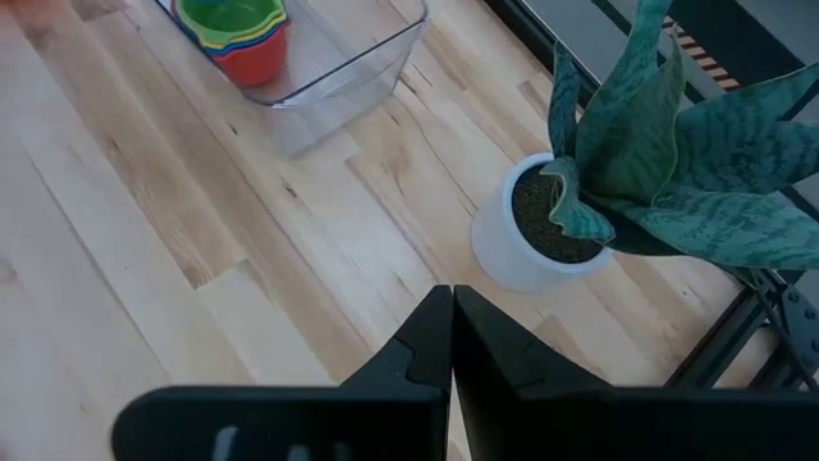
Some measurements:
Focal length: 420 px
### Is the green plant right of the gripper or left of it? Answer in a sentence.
Relative to my fingers, the green plant is on my right.

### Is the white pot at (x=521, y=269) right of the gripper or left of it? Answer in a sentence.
Relative to my fingers, the white pot is on my right.

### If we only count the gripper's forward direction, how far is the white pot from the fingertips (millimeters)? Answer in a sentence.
In the pointing direction, the distance still to close between the jaws and the white pot is 189 millimetres.

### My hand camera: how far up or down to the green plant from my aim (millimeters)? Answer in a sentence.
The up/down offset of the green plant from the tool axis, in the end effector's frame, is 16 millimetres up.

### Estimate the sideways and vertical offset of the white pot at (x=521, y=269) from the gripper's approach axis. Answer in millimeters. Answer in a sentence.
It's 69 millimetres right and 80 millimetres down in the gripper's frame.

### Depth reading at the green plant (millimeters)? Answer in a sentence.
From the lens, the green plant is about 187 millimetres away.

